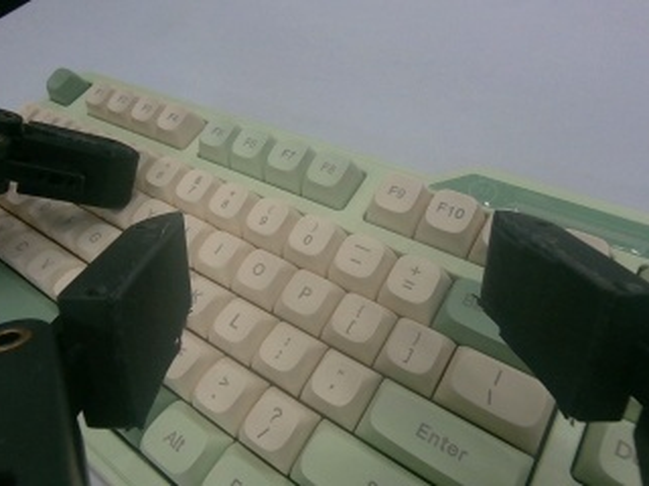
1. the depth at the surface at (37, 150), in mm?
159mm
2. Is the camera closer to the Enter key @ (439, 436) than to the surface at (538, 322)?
No
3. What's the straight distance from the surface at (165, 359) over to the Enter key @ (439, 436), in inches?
2.8in
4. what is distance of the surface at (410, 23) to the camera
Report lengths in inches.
11.4in
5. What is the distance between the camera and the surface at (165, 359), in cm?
8.1cm
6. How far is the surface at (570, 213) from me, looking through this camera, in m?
0.146m
